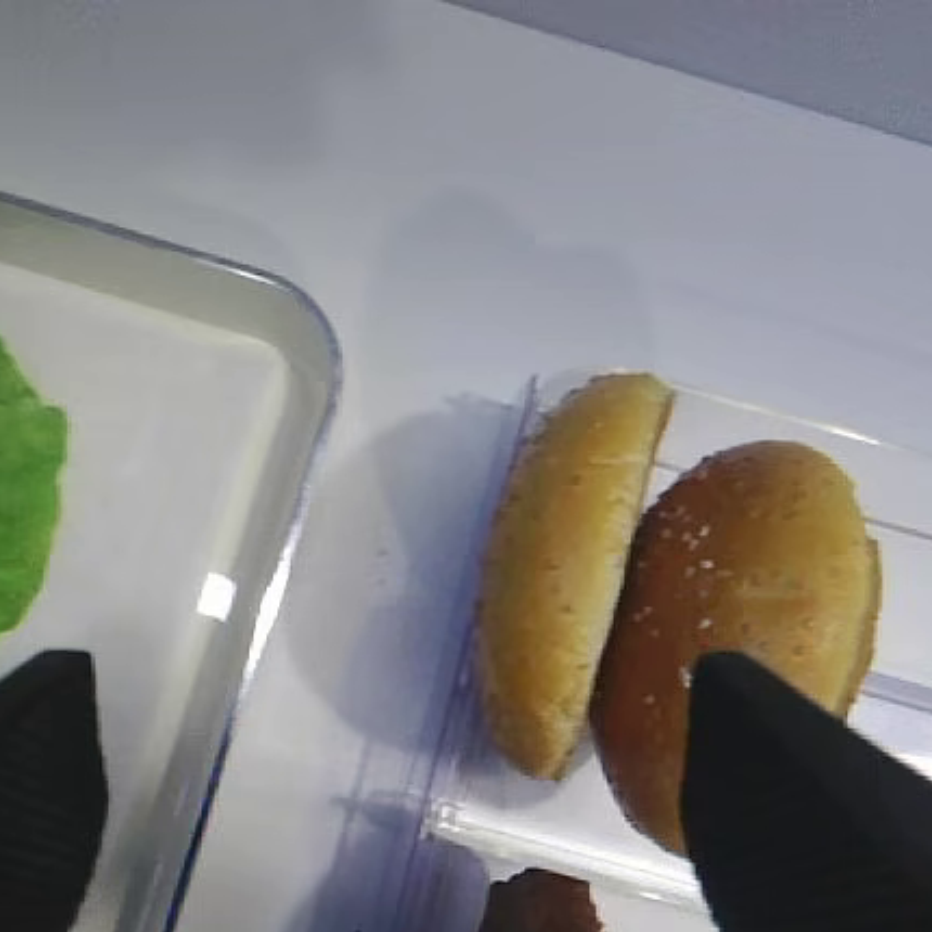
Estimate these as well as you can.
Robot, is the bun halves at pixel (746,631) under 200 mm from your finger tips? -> Yes
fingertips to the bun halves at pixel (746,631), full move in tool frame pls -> 67 mm to the right, 33 mm down, 76 mm forward
